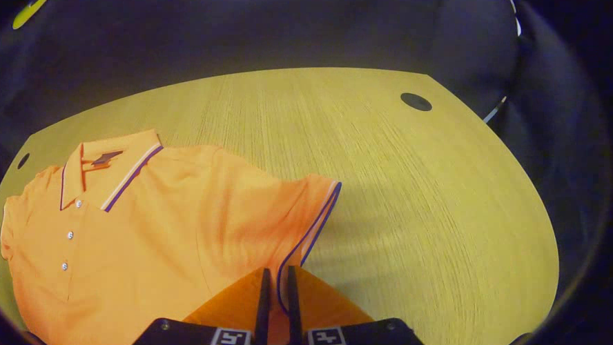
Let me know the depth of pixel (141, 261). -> Depth: 13.3 centimetres.
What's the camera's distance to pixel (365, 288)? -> About 14.2 centimetres from the camera.
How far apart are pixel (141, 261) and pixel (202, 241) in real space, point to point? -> Close to 6.2 centimetres.
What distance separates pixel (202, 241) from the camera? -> About 15.6 centimetres.
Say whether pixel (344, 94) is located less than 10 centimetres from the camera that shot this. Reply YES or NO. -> NO
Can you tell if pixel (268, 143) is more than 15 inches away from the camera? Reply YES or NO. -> NO
